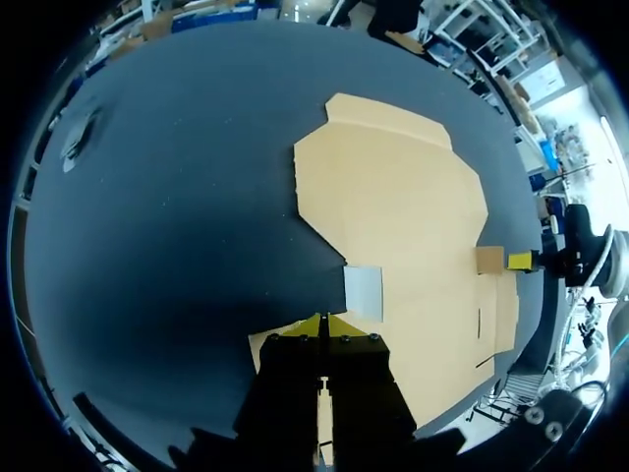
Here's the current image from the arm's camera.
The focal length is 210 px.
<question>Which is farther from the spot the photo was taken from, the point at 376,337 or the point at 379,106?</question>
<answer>the point at 379,106</answer>
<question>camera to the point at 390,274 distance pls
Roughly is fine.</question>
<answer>179 mm</answer>
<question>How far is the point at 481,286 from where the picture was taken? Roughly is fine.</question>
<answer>219 mm</answer>
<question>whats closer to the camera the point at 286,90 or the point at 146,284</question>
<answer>the point at 146,284</answer>
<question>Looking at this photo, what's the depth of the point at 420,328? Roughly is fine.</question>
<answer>182 mm</answer>
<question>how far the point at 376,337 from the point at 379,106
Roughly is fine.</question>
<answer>248 mm</answer>
